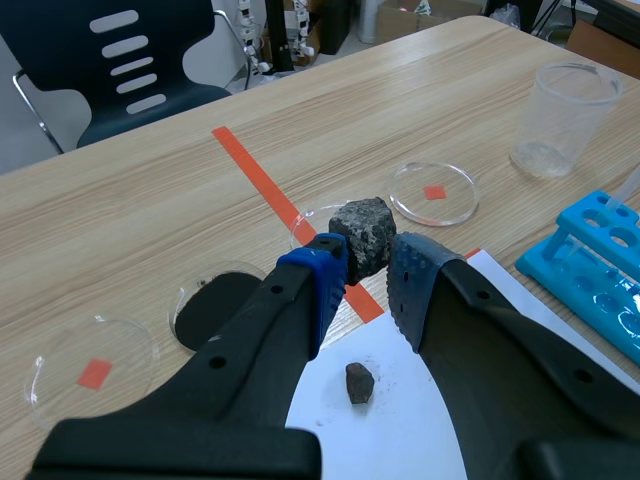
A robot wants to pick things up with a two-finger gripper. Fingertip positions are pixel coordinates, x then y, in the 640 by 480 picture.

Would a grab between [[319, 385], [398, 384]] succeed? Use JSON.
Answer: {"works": true}

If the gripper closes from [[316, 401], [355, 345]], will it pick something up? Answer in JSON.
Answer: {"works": false, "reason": "slips"}

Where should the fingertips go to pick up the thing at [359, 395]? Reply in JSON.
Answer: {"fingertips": [[330, 385], [387, 383]]}

